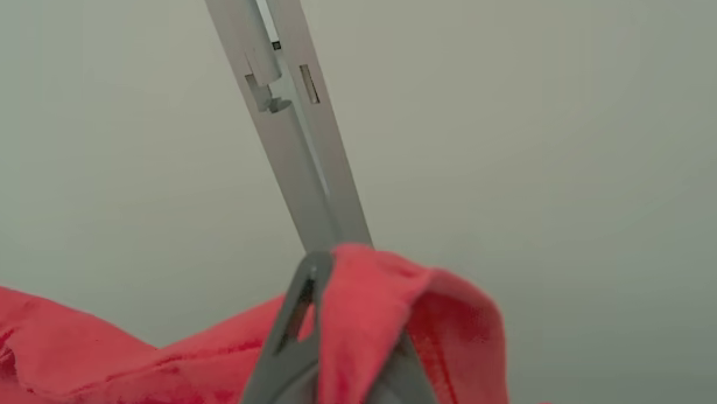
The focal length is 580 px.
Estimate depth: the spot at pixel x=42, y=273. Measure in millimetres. 690 mm
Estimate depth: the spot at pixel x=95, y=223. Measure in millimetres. 623 mm
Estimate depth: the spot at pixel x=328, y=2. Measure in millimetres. 444 mm
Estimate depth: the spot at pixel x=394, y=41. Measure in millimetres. 448 mm
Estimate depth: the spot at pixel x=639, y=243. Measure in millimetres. 486 mm
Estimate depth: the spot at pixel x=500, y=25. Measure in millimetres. 425 mm
